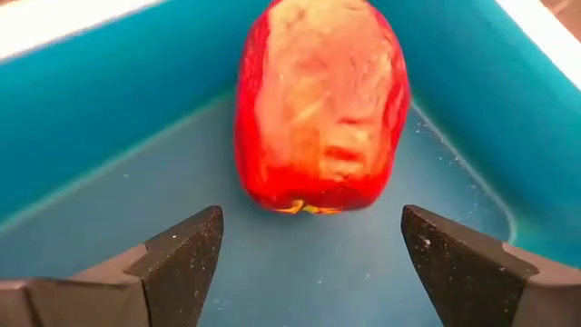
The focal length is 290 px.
Distance from the fingertips to the red apple near (320, 104): 41 millimetres.
